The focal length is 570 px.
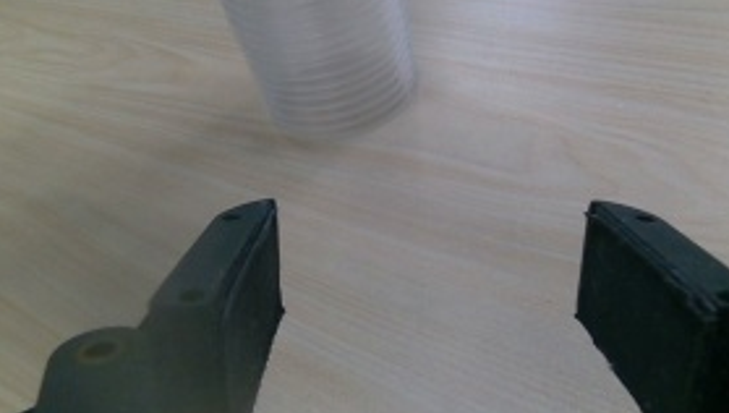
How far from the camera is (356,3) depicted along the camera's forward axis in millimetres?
205

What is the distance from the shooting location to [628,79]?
0.731 feet

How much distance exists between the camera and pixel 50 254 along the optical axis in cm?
22.7

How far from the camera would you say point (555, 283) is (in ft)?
0.545

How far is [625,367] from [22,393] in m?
0.180

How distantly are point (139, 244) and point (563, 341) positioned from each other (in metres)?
0.156

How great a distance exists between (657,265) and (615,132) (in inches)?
5.57

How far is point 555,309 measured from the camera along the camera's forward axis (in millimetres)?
160

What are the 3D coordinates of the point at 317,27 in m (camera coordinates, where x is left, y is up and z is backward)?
(0.017, 0.065, -0.206)

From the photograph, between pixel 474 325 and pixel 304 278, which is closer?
pixel 474 325

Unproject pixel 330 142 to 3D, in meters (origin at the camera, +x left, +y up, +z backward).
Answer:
(0.014, 0.027, -0.237)

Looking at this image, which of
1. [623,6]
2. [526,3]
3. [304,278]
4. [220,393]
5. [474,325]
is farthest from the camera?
[526,3]

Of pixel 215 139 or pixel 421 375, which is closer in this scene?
pixel 421 375

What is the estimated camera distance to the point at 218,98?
0.926ft

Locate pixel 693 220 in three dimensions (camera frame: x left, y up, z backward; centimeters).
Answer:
(-10.1, -0.4, -17.0)

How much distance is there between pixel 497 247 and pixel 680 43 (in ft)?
0.431

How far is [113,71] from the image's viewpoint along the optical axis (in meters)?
0.328

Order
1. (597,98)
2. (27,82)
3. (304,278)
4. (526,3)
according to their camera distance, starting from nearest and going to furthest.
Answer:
(304,278), (597,98), (526,3), (27,82)

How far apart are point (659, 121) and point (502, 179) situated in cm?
6.2

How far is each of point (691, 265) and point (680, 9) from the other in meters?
0.220

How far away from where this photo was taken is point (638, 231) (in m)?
0.086

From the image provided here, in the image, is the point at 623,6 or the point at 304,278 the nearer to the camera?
the point at 304,278

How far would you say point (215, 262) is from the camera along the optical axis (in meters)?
0.080
